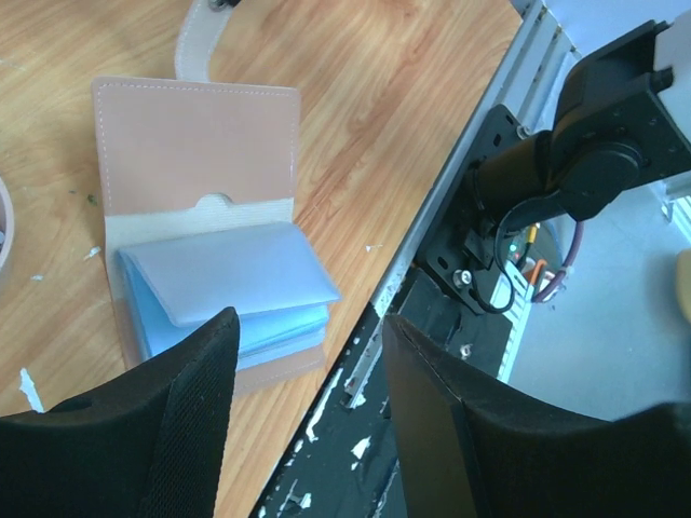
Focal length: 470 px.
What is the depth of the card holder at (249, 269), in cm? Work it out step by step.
True size ≈ 9.9 cm
Edge pixels: (131, 316), (333, 282)
Apparent size = √((333 − 131)² + (316 − 282)²) = 205 px
Distance from the camera = focal length × true size ÷ apparent size = 470 × 9.9 ÷ 205 = 22.7 cm
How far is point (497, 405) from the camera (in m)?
0.076
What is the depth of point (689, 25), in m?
0.243
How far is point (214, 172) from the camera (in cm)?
23.0
